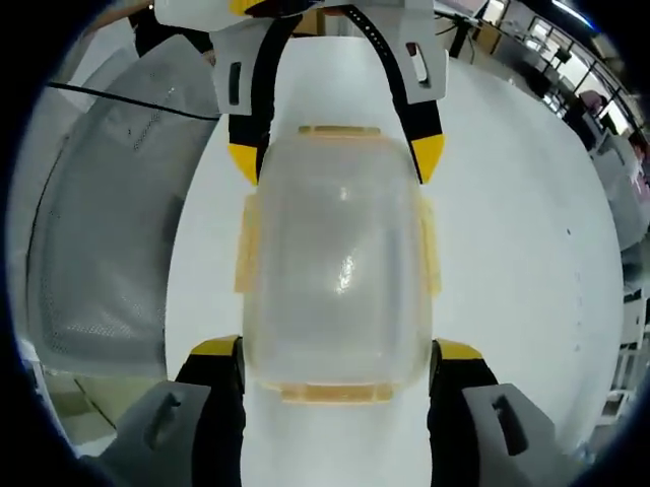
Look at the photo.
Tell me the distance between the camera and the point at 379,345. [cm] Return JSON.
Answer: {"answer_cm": 13.0}
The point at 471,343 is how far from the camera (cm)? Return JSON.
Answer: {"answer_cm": 16.4}
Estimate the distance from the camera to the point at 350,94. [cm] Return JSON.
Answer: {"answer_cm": 25.1}
